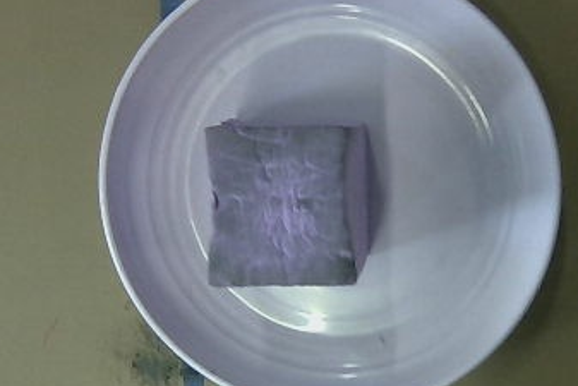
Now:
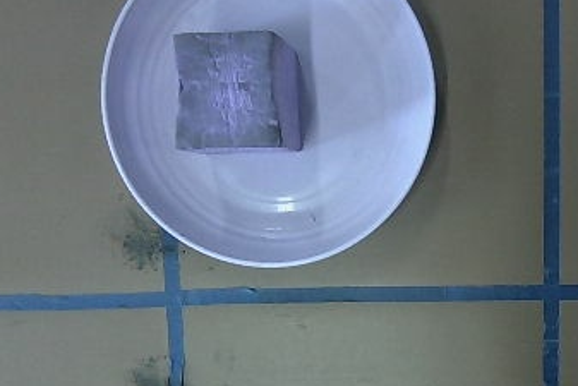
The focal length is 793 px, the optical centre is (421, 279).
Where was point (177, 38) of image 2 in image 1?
[211, 131]
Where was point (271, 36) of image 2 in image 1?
[344, 133]
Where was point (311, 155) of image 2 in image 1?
[381, 262]
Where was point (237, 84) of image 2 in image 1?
[295, 201]
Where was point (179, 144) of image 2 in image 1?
[213, 280]
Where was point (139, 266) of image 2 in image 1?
out of view
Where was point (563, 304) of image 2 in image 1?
out of view
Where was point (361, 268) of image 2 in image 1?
out of view
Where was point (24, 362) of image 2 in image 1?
out of view
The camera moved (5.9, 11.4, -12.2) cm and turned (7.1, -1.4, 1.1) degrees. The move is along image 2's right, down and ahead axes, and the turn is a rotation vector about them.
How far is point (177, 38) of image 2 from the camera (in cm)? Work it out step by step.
Match in image 1: (211, 131)
Lens distortion: small
With the camera's turn undone = (211, 131) rotated by (-7.1, 1.4, -1.1) degrees = (233, 235)
Shift in y = 235 - 38 = 197 px
Pixels from centre = 235 - 279 = -44 px
Depth = (focal length · move down - pixels from centre · move ahead) / shift = (793 · 11.4 - (-44) · (-12.2)) / 197 = (9040.2 - 536.8) / 197 = 8503.4 / 197 = 43.2 cm
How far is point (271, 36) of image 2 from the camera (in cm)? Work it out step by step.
Match in image 1: (344, 133)
Lens distortion: small
With the camera's turn undone = (344, 133) rotated by (-7.1, 1.4, -1.1) degrees = (363, 234)
Shift in y = 234 - 36 = 198 px
Pixels from centre = 234 - 279 = -45 px
Depth = (focal length · move down - pixels from centre · move ahead) / shift = (793 · 11.4 - (-45) · (-12.2)) / 198 = (9040.2 - 549) / 198 = 8491.2 / 198 = 42.9 cm
